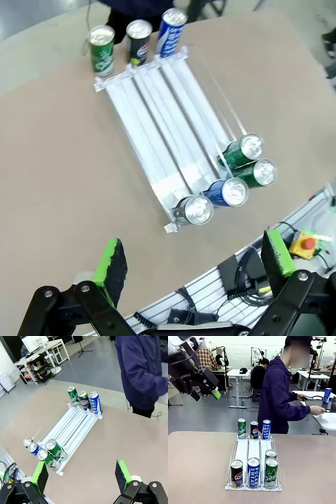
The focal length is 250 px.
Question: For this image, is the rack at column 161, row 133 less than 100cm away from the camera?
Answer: yes

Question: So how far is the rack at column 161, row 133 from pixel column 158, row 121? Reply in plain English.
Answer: That's roughly 3.1cm.

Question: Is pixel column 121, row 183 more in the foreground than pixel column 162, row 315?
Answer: yes

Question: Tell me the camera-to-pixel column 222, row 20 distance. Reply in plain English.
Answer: 67.1cm from the camera.

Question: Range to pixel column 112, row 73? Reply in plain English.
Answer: Depth: 57.9cm.

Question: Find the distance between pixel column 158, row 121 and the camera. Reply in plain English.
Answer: About 57.8cm from the camera.

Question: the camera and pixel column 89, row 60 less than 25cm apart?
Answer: no

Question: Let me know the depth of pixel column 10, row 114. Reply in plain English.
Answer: Close to 51.7cm.

